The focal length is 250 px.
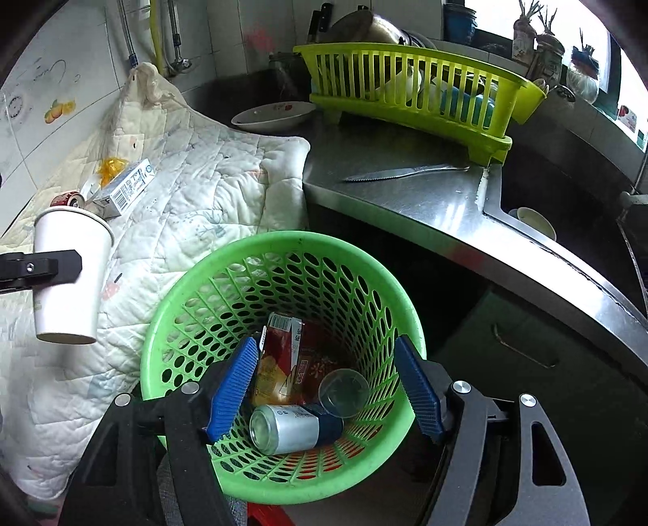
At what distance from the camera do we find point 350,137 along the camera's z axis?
0.389m

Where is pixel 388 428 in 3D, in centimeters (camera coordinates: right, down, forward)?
(4.9, 11.5, 15.7)

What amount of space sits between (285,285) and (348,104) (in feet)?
1.148

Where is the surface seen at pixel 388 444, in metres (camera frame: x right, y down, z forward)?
(0.047, 0.123, 0.147)

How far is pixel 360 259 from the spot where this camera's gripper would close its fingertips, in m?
0.141

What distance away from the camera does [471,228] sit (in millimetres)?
237

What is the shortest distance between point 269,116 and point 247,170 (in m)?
0.299

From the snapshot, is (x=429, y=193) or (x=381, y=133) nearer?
(x=429, y=193)

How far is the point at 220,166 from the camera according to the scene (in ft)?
1.068

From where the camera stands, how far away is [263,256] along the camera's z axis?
29.3 centimetres

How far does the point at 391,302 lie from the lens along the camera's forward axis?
232 millimetres

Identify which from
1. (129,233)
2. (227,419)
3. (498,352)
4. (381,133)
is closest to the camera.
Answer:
(227,419)

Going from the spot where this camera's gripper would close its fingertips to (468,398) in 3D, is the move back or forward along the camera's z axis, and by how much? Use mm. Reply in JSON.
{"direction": "back", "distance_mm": 64}

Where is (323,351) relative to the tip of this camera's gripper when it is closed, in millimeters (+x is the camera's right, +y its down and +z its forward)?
(0, 76, 229)

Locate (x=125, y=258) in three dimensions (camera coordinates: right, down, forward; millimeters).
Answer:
(-233, -20, 226)

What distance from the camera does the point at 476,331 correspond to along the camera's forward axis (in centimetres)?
28.8

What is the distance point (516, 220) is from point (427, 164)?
0.507ft

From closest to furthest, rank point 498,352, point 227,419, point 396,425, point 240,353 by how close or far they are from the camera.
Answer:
point 227,419
point 240,353
point 396,425
point 498,352

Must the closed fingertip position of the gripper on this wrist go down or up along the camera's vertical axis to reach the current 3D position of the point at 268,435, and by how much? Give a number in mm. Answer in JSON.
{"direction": "down", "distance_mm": 139}

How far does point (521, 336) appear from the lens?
239 mm

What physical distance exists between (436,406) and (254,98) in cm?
78.6

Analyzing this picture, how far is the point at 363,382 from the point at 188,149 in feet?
1.697

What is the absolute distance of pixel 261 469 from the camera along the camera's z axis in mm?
177

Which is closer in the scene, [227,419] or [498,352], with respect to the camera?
[227,419]

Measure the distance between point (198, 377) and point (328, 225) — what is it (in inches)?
10.16

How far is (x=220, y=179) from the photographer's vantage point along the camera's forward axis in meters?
0.304

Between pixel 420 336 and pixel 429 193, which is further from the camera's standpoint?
pixel 429 193
